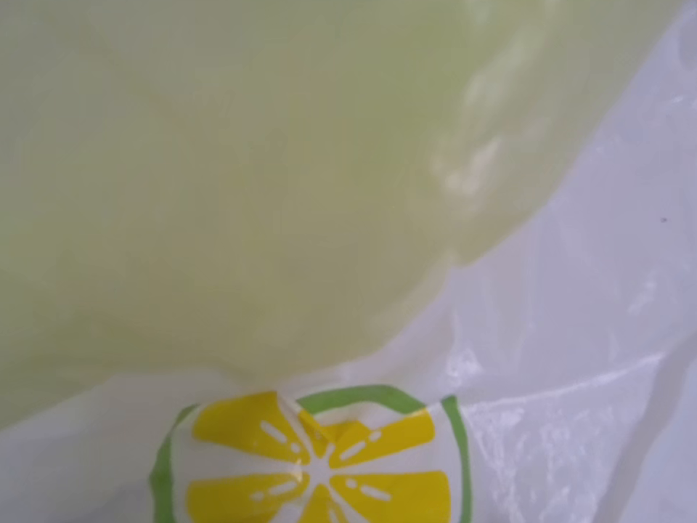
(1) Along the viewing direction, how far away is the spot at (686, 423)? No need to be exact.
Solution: 119 mm.
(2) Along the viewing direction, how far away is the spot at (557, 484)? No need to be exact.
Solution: 117 mm.
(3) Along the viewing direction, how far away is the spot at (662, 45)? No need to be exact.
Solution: 150 mm.
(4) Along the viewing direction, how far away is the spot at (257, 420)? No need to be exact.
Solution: 95 mm.
